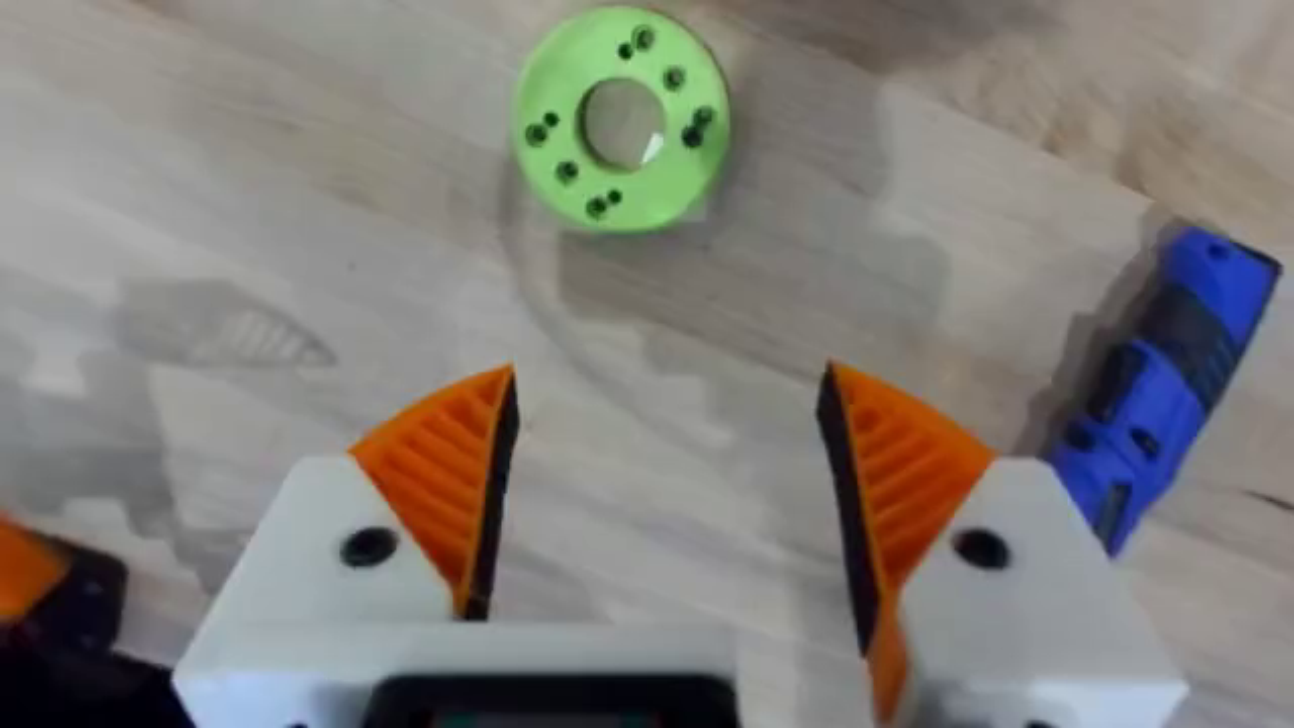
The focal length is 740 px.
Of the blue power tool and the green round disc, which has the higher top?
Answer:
blue power tool
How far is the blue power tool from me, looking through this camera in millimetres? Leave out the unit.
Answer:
316
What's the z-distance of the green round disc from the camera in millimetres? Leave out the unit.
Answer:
288
